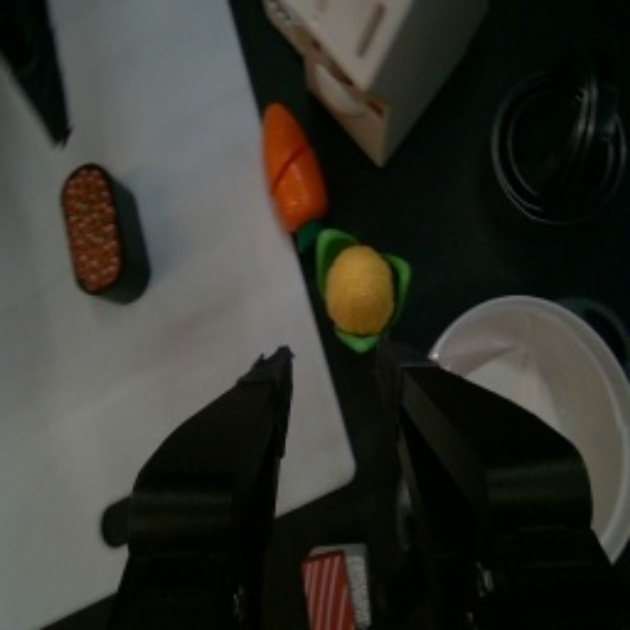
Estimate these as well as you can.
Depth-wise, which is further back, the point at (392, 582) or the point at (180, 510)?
the point at (392, 582)
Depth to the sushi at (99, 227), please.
25.3 cm
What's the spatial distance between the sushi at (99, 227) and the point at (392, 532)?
24.0 cm
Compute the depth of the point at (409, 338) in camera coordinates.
25.3 cm
